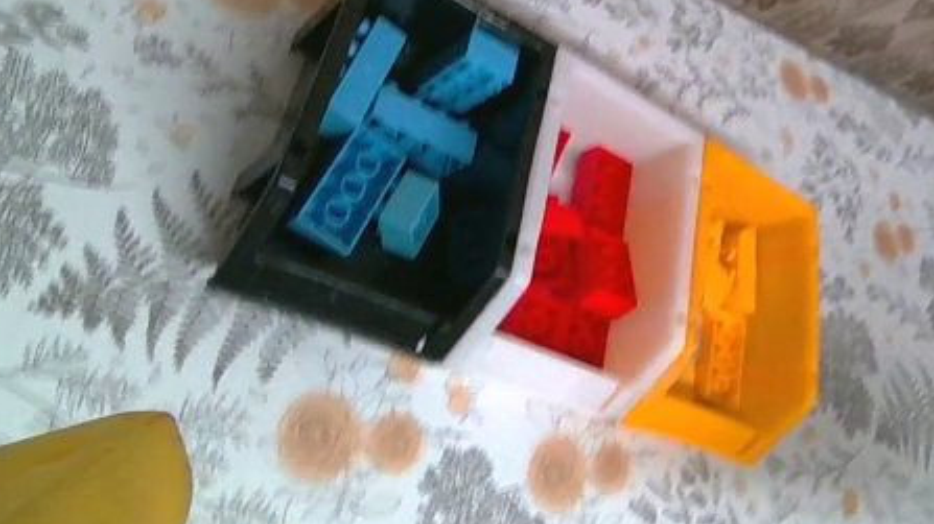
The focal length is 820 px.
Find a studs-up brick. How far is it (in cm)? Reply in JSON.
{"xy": [602, 176], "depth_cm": 53.1}
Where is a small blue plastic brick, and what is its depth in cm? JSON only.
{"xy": [408, 216], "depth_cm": 42.1}
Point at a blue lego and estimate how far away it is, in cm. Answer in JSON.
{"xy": [473, 69], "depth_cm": 44.1}
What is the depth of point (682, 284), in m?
0.471
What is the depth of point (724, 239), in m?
0.593
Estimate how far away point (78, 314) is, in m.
0.345
